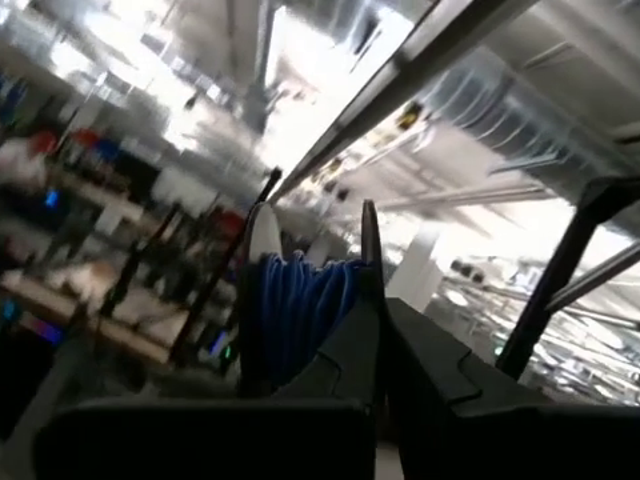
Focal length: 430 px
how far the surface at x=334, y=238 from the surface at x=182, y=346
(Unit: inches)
The distance is about 154.0 inches.
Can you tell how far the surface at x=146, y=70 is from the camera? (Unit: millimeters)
About 4852 millimeters.
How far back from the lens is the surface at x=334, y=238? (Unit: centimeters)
It's 590.9 centimeters away.
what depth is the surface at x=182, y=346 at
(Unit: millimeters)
About 2134 millimeters.
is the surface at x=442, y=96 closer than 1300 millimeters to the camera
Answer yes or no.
No.
